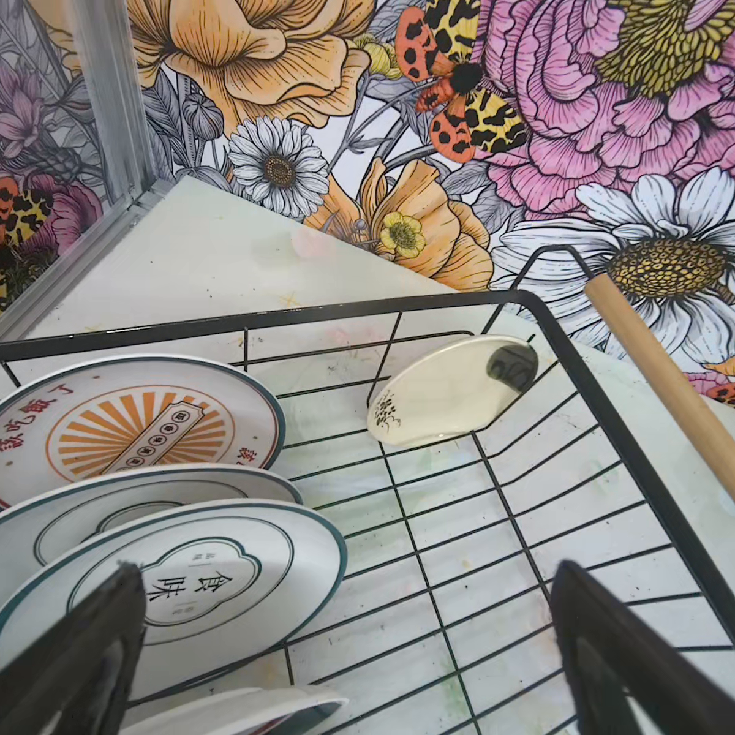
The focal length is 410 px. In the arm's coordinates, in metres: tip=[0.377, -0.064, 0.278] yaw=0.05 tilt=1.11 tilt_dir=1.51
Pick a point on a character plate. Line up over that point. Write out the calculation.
Character plate: pixel (185, 573)
Going straight down, the gripper lands at: (268, 651)
Offset right in the picture ≈ -0.055 m
Offset up in the picture ≈ 0.030 m
Picture right, in the arm's axes = (cos(yaw), sin(yaw)) = (cos(0.05), sin(0.05)) = (0.999, 0.050)
Picture up, in the arm's axes = (-sin(yaw), cos(yaw)) = (-0.050, 0.999)
Move = offset right * picture right + offset up * picture up = -0.055 * (0.999, 0.050) + 0.030 * (-0.050, 0.999) = (-0.056, 0.027) m
Target = tip + move = (0.377, -0.064) + (-0.056, 0.027) = (0.321, -0.037) m
Length of the move = sqrt((-0.056)^2 + 0.027^2) = 0.062 m
Already lined up (within 0.02 m)? 0.062 >= 0.02, so no
